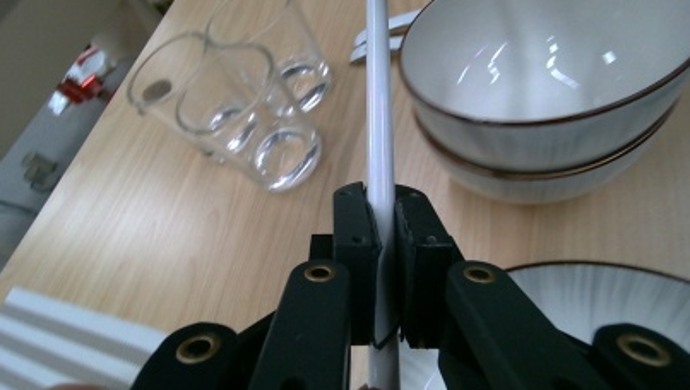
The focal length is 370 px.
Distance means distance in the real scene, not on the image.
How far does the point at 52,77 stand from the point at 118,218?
4.682ft

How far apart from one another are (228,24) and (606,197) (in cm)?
28.8

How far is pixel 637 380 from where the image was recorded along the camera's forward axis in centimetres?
4.8

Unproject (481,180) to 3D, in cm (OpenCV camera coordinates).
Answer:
(6.3, -0.7, 17.1)

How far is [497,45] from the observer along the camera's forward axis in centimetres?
19.8

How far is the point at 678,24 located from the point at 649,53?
1.3 cm

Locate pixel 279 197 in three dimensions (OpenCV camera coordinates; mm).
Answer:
(-50, 2, 285)

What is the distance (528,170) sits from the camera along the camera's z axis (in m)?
0.153

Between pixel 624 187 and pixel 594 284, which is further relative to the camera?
pixel 624 187

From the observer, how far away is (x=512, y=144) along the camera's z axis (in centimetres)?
14.0

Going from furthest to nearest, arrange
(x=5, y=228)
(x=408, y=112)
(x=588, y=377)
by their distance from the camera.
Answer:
(x=5, y=228) > (x=408, y=112) > (x=588, y=377)

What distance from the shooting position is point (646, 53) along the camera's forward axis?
0.156m

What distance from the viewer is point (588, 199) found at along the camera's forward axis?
7.99 inches

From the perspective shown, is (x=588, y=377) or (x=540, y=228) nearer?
(x=588, y=377)

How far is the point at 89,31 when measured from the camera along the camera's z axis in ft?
4.867

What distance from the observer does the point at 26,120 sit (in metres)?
1.297

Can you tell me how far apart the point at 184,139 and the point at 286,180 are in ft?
0.502

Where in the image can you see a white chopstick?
(377, 100)
